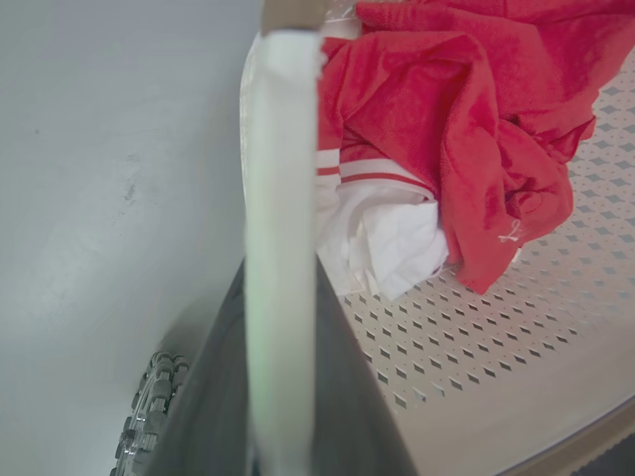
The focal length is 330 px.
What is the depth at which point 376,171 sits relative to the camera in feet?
0.649

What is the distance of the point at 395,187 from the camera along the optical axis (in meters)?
0.197

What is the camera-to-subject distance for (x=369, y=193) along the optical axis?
196 mm

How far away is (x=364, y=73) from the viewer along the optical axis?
178mm

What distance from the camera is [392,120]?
0.189 m

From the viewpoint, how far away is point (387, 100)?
0.187 m
